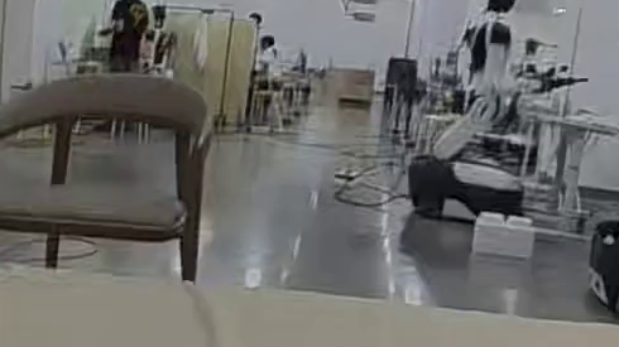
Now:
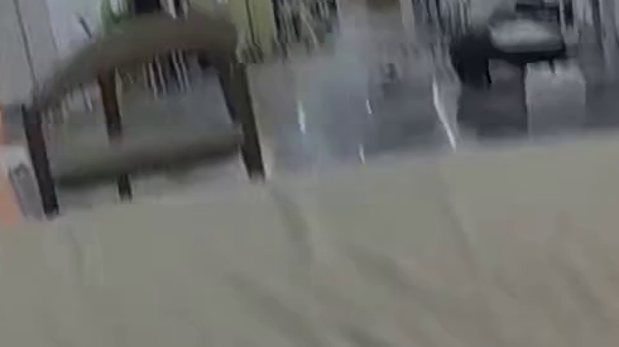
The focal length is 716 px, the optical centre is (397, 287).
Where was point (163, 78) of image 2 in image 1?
[122, 129]
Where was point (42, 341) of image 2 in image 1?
out of view
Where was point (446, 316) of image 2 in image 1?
out of view
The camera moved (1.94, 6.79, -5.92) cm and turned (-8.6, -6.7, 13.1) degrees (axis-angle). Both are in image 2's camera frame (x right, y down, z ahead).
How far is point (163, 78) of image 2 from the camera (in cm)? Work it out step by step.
In image 1: (122, 129)
Lens distortion: too large to triangulate
Depth ≈ 678.4 cm
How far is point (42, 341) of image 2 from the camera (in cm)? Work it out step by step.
In image 1: out of view, so can't triangulate
Depth ≈ 70.0 cm
